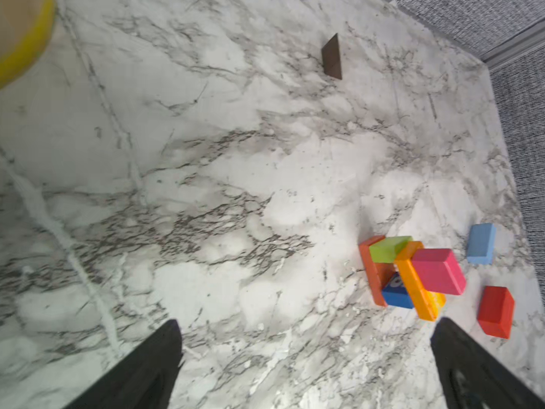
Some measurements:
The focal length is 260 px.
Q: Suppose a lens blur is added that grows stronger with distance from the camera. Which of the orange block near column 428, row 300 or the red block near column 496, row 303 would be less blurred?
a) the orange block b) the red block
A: a)
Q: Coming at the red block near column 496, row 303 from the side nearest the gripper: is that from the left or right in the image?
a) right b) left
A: b)
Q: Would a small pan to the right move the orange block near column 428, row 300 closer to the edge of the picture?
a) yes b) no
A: b)
